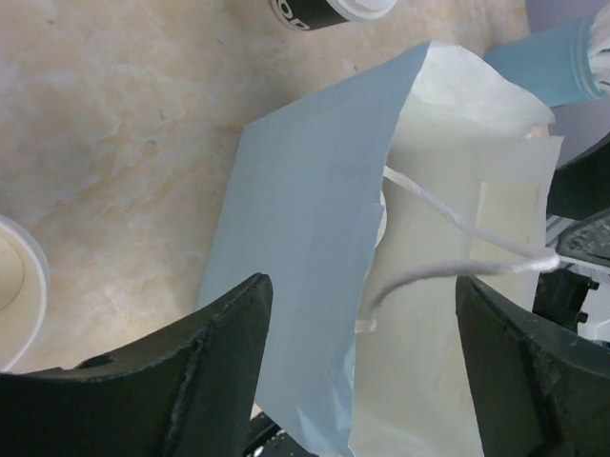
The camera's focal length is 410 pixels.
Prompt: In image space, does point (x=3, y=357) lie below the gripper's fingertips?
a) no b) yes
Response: b

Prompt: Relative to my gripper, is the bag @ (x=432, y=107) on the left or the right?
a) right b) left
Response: a

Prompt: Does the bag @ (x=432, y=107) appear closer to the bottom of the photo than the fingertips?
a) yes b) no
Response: b

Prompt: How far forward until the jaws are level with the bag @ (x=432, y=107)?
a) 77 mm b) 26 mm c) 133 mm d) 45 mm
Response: c

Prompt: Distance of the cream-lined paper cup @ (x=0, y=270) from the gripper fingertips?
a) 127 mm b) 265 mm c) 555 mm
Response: b

